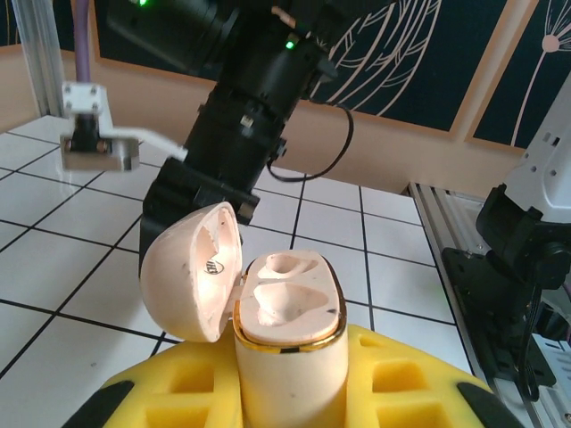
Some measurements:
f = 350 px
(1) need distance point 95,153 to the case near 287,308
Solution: 19.1 cm
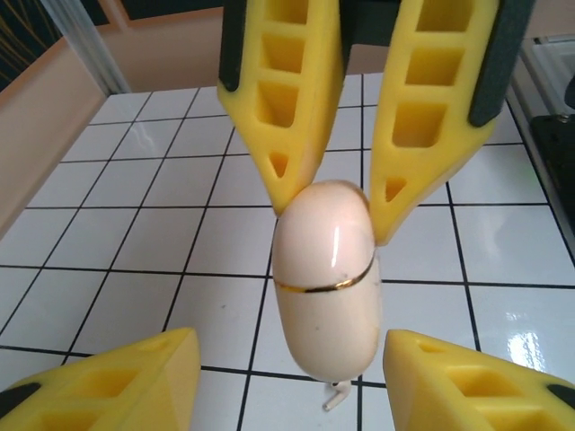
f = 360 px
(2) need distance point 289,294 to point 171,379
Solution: 3.0 cm
